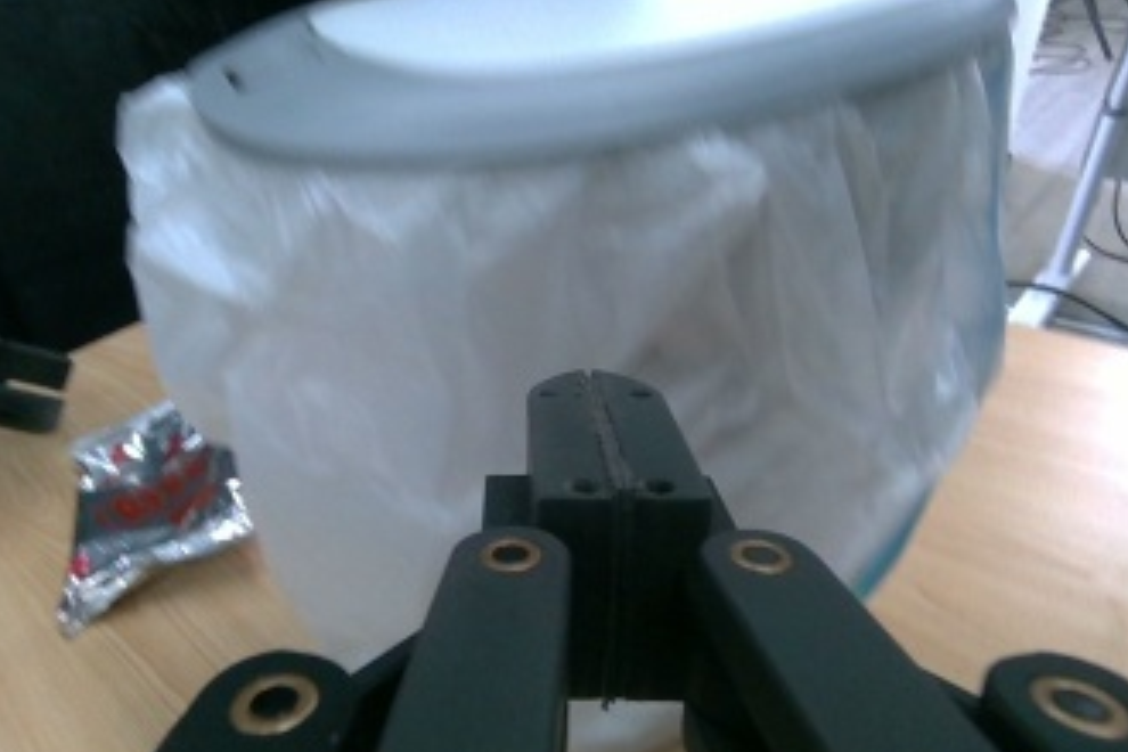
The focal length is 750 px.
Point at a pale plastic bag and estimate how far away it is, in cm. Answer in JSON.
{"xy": [753, 264], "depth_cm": 15.3}
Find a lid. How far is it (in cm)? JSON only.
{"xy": [449, 73], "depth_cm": 14.6}
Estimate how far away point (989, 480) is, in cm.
38.3
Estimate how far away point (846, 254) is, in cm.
16.1
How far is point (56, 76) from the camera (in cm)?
113.8
